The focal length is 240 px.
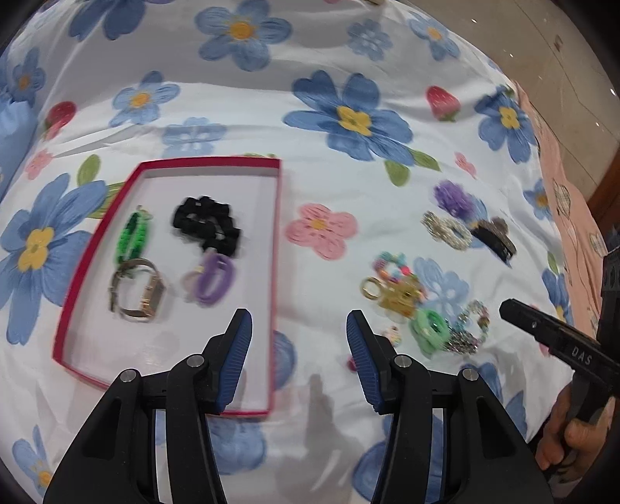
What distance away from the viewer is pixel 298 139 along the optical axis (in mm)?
353

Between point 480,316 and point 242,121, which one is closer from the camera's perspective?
point 480,316

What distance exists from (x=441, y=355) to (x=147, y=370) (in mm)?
275

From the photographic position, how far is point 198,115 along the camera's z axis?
0.337m

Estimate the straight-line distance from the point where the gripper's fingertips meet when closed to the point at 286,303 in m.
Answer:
0.082

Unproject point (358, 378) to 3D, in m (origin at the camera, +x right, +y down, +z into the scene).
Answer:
(0.048, 0.101, 0.173)

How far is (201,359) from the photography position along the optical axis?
0.073 metres

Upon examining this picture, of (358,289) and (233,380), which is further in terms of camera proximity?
(358,289)

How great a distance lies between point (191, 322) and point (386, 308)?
0.184 metres

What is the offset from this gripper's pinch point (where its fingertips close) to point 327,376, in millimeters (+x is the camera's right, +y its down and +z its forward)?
(23, 62, 43)

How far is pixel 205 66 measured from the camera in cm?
31.4

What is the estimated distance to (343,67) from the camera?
1.249ft

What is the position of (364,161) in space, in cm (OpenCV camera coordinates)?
(10.3, -14.9, 35.1)

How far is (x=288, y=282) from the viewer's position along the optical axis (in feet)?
0.736

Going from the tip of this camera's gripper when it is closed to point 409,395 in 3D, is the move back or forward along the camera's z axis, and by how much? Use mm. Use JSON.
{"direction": "back", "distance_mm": 73}

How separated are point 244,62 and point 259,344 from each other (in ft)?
1.501

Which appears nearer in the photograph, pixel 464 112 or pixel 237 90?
pixel 237 90

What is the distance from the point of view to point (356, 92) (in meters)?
0.420

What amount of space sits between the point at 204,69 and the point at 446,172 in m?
0.527

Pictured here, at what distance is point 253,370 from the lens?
0.171 meters

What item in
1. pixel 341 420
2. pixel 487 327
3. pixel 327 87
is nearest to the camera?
pixel 341 420

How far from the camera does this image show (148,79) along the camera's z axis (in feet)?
0.976

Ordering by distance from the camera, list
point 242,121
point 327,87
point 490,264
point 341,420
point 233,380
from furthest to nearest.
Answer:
1. point 327,87
2. point 242,121
3. point 490,264
4. point 341,420
5. point 233,380

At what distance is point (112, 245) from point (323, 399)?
26.8 cm

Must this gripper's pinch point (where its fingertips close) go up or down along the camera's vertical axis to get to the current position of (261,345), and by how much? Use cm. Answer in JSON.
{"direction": "down", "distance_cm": 3.9}

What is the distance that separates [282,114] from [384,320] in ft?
1.226

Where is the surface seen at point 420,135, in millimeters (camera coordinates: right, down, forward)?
(282, -278, 454)
